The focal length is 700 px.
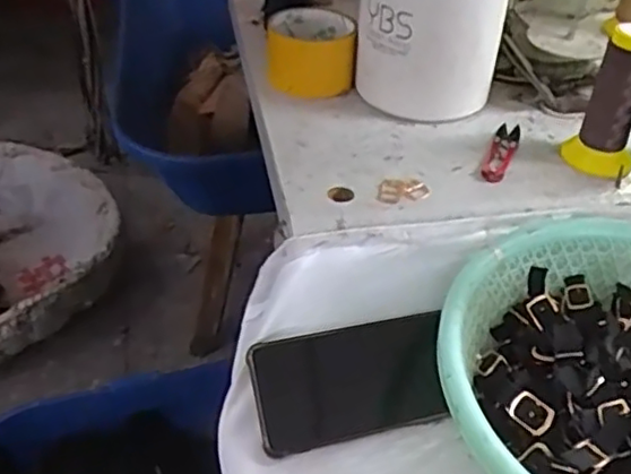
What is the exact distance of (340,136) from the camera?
25.10 inches

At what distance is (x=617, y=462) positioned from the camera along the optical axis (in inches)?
15.07

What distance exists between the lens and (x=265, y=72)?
0.756m

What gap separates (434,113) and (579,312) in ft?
0.811

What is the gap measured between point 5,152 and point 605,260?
2350 millimetres

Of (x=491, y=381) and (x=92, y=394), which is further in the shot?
(x=92, y=394)

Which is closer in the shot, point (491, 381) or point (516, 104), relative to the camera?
point (491, 381)

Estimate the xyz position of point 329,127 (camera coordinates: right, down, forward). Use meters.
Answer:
(0.015, -0.103, 0.657)

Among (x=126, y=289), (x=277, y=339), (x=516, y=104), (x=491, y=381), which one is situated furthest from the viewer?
(x=126, y=289)

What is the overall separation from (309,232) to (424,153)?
150mm

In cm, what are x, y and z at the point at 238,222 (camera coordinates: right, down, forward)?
(-20.2, -3.9, 190.6)

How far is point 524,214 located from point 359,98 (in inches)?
9.51

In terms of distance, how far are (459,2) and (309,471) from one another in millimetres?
384

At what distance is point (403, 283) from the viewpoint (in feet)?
1.701

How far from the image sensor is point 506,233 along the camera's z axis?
0.517 m

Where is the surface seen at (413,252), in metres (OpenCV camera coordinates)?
(0.074, 0.012, 0.516)

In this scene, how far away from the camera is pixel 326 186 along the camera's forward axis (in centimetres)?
55.8

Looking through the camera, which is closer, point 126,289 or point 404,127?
point 404,127

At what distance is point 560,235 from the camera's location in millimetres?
515

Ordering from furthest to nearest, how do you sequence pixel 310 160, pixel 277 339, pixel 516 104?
pixel 516 104, pixel 310 160, pixel 277 339

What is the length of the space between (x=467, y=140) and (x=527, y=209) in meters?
0.115

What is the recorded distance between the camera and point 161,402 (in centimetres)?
137.9

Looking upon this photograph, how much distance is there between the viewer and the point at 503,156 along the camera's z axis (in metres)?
0.590
